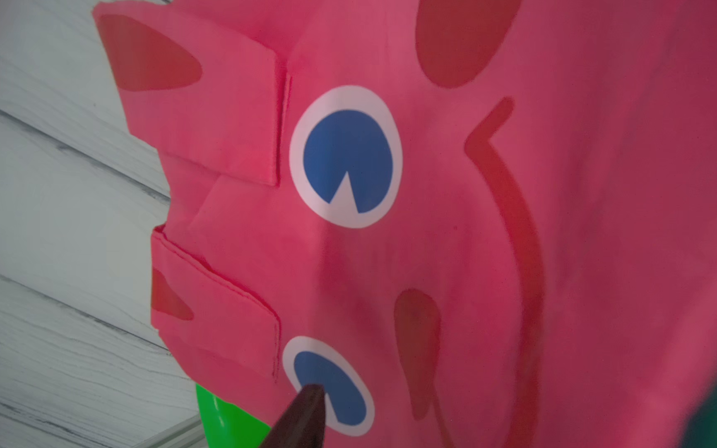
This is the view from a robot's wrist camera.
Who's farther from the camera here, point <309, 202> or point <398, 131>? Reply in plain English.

The more distant is point <309, 202>.

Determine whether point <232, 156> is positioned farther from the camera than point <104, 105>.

No.

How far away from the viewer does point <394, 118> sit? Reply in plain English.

Looks like 8.7 centimetres.

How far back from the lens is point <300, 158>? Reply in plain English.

It's about 10.5 centimetres away.

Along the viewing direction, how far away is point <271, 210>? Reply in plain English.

Roughly 11.3 centimetres.

